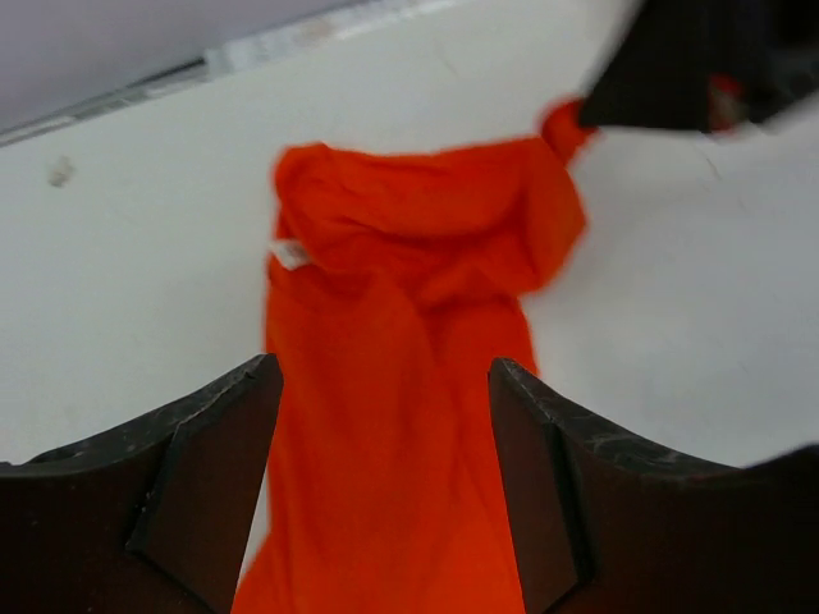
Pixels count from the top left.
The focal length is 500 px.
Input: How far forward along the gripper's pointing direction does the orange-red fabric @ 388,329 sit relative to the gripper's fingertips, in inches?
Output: 6.2in.
